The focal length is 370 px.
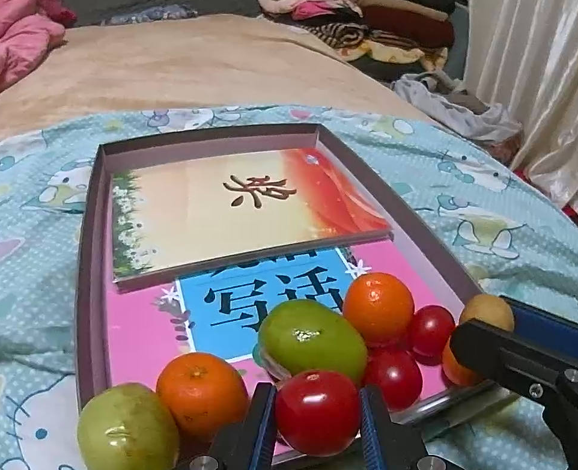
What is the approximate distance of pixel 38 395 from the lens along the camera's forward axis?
0.491 feet

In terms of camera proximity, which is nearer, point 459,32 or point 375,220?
point 375,220

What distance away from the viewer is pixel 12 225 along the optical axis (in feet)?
0.795

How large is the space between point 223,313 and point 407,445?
0.149 meters

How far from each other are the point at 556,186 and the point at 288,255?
138.1 centimetres

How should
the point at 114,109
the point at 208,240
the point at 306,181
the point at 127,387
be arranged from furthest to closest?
the point at 114,109 → the point at 306,181 → the point at 208,240 → the point at 127,387

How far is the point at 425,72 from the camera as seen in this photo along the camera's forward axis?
1494 mm

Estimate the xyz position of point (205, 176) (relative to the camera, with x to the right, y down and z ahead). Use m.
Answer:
(-0.072, -0.051, 0.311)

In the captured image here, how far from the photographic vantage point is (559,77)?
3.540 feet

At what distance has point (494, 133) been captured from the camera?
1.178 m

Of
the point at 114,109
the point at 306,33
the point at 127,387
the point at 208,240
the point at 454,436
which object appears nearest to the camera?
the point at 127,387

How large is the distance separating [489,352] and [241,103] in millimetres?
478

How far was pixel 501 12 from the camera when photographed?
1.314 metres

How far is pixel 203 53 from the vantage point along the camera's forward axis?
774mm

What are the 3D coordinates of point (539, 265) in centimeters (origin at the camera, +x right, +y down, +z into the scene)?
(21.7, 1.9, 27.0)

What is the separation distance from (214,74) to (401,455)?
676mm

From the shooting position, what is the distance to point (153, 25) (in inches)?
48.38

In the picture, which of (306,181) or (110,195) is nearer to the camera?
(110,195)

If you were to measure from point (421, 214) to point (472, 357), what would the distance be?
0.719 ft

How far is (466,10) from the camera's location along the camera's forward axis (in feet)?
4.733

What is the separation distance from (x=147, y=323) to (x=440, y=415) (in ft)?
0.554

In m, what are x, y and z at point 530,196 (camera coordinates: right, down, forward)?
(0.308, -0.062, 0.406)
